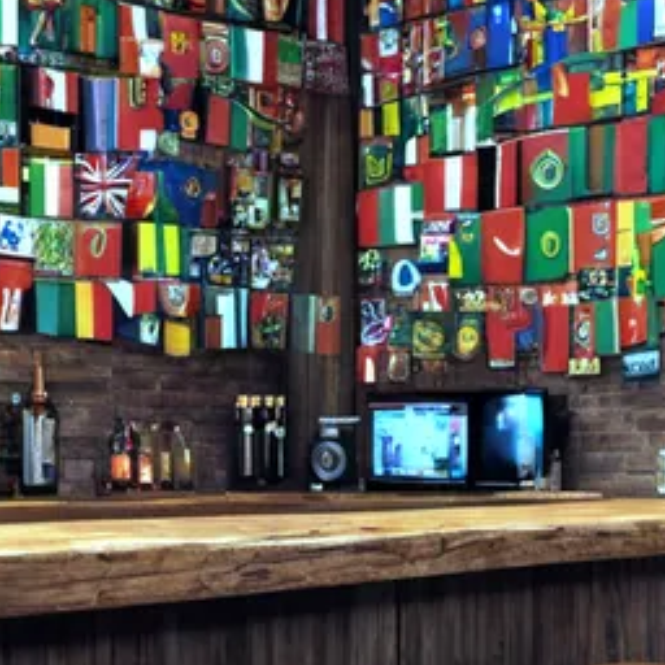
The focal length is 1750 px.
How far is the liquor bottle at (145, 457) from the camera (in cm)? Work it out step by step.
Edges: (145, 424), (145, 490)
Physical size ≈ 24.9 cm
Size in pixels = 490 - 424 = 66 px
Depth = focal length × physical size / size in pixels = 1750 × 24.9 / 66 = 660.2 cm
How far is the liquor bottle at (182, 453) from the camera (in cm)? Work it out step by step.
Edges: (182, 425), (184, 491)
Physical size ≈ 25.0 cm
Size in pixels = √((184 - 182)² + (491 - 425)²) = 66 px
Depth = focal length × physical size / size in pixels = 1750 × 25.0 / 66 = 662.9 cm
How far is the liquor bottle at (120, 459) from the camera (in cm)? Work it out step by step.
Edges: (120, 416), (120, 492)
Physical size ≈ 28.1 cm
Size in pixels = 492 - 416 = 76 px
Depth = focal length × physical size / size in pixels = 1750 × 28.1 / 76 = 647.0 cm
